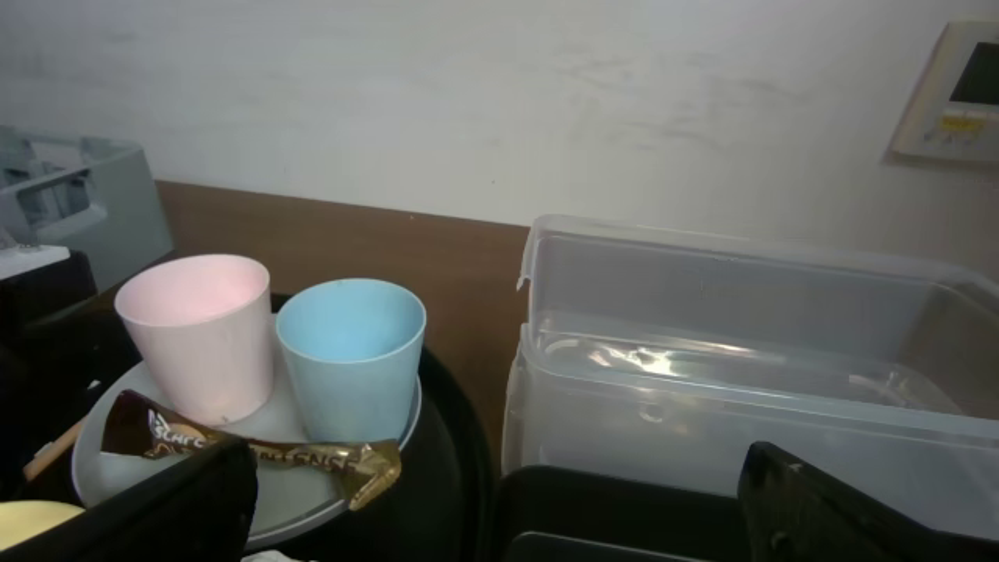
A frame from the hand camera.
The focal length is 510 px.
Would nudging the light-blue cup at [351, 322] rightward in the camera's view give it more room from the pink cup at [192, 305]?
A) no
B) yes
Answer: B
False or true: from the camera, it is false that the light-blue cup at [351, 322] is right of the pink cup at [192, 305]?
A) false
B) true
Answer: A
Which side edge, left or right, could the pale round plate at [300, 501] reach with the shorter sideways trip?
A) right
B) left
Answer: B
